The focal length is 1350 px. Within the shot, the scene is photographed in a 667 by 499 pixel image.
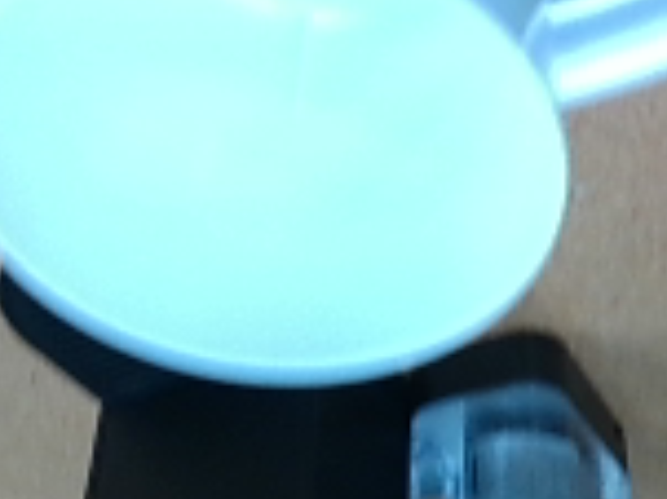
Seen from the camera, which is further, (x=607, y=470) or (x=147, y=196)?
(x=607, y=470)

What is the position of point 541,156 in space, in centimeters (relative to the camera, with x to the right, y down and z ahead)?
(2.5, -1.1, 16.1)

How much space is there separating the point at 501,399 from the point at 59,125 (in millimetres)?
449

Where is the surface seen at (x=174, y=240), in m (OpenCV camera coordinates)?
(-0.022, -0.001, 0.191)

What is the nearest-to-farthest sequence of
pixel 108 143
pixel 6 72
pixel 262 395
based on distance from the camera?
pixel 6 72, pixel 108 143, pixel 262 395

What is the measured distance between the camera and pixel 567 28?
9.44 inches

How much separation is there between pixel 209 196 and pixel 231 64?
0.064 ft

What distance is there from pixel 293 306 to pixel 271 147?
0.026 m

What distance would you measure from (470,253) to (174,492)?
41.7 centimetres

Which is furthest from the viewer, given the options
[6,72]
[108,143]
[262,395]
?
[262,395]

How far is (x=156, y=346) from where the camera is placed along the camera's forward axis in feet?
0.605

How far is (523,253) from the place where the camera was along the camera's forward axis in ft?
0.555

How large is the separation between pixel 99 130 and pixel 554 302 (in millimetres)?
438

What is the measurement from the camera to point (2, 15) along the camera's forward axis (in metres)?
0.149

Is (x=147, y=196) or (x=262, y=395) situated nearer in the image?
(x=147, y=196)

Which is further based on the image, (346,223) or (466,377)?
(466,377)

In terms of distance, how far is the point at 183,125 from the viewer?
0.194 m

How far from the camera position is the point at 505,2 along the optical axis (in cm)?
14.6

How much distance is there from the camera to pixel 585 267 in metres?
0.581

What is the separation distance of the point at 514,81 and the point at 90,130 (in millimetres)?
62

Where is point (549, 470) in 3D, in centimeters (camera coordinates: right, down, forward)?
(9.6, 9.8, 59.0)

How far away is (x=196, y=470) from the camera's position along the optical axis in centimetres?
57.3

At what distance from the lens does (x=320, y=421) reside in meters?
0.560
